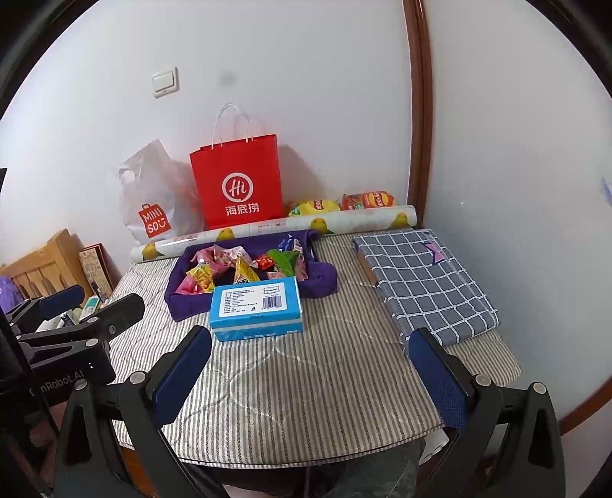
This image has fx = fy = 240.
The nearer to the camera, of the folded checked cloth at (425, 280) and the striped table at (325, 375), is the striped table.
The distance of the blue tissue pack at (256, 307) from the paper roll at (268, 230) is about 28.0 cm.
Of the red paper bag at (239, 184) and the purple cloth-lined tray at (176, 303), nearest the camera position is the purple cloth-lined tray.
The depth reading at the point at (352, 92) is 57.9 cm.
